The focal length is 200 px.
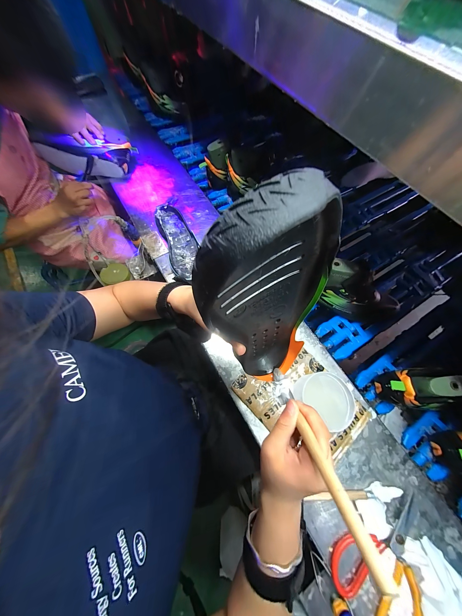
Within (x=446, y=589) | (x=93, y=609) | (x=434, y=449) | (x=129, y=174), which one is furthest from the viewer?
(x=129, y=174)

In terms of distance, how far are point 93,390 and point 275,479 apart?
0.661 feet

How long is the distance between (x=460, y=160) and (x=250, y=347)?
46.0 cm

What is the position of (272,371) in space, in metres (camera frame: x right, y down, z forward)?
(0.060, 0.093, 0.289)

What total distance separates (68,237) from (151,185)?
1.126 feet

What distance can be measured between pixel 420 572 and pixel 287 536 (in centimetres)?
30.5

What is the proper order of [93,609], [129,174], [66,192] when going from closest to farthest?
[93,609]
[66,192]
[129,174]

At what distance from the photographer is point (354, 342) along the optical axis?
1.668 feet

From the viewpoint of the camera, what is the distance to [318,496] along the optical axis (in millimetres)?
361

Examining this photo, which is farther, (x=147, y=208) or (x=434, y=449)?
(x=147, y=208)

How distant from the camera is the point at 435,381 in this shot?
0.348 m

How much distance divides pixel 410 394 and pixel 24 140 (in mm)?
1076

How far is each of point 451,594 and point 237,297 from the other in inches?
21.97

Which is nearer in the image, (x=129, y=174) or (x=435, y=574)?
(x=435, y=574)

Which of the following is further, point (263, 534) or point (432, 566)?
point (432, 566)

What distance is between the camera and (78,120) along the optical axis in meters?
0.584

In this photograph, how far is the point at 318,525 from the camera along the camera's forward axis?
0.349m

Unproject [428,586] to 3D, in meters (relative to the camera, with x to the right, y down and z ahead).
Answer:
(0.299, 0.421, 0.301)

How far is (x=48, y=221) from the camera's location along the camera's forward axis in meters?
0.597

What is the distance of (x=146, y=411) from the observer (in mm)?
237

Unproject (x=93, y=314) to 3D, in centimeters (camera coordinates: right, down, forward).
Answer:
(-19.3, 0.9, 27.9)

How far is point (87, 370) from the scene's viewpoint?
208 mm

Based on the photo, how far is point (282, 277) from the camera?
161 mm
